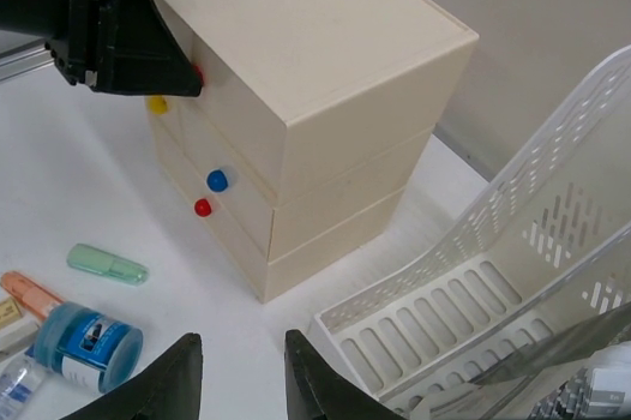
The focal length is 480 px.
Question: Which side edge, right or left, would the blue canister leave the frame through if it took the shortest horizontal path out?
Answer: left

Question: Cutting the print down the middle and keeping only the left piece, would you still have most of the red knob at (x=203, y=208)?
Answer: yes

Question: Hit the red knob from its left side, as seen in the image: would it move toward the picture's middle?
Answer: yes

Question: Would the blue canister be right of centre in a horizontally flipped copy of this image?
Answer: yes

